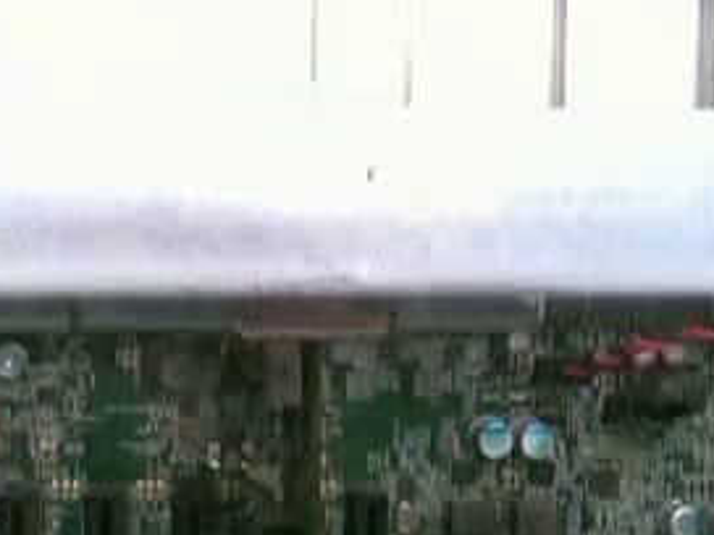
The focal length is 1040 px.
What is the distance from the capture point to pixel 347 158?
0.314 feet

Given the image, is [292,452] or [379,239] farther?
[292,452]

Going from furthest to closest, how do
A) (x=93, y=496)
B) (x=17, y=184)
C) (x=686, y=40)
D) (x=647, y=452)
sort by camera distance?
(x=686, y=40) > (x=647, y=452) > (x=93, y=496) > (x=17, y=184)

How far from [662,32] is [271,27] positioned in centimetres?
10.0

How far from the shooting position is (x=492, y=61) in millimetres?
272

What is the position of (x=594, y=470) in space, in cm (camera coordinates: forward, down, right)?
(25.4, 4.9, 5.6)

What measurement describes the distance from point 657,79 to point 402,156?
19.9cm

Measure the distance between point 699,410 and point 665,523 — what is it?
0.03m

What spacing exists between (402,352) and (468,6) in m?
0.09

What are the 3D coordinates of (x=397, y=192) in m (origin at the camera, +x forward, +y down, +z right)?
(0.096, -0.007, 0.003)

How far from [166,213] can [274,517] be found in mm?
163

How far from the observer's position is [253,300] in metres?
0.10

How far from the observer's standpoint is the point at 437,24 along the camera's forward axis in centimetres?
27.0

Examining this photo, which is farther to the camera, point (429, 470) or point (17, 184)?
point (429, 470)

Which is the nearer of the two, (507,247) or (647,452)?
(507,247)

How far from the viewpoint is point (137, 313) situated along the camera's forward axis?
13.2cm

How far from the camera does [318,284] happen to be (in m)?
0.10

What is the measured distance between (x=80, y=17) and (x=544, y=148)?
0.617ft

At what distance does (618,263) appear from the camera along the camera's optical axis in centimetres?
9.9

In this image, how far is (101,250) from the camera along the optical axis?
0.09 metres

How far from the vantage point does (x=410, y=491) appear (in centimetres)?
24.8

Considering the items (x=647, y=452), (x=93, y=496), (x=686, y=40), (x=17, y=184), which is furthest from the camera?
(x=686, y=40)

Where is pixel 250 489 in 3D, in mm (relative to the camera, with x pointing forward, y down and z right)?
(243, 53, -25)
